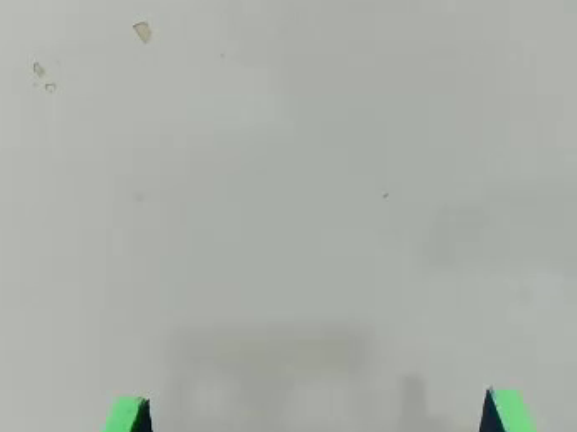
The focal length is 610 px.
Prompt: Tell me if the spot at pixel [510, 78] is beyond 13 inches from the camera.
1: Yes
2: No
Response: 2

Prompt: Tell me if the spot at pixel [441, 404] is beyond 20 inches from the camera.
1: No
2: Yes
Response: 1

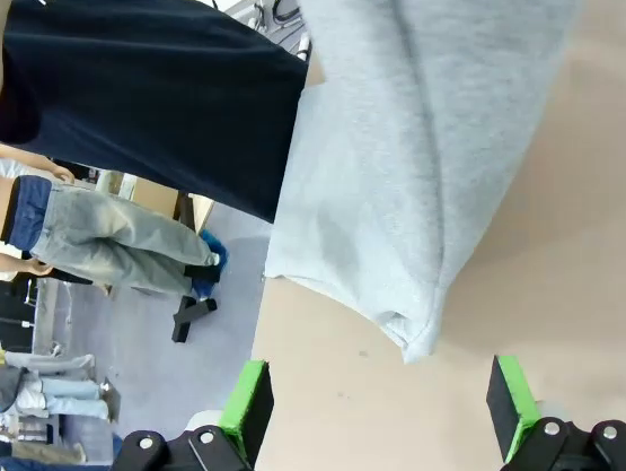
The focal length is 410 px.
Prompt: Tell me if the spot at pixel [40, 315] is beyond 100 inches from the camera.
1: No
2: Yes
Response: 2

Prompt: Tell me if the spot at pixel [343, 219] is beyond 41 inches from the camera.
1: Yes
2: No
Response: 2

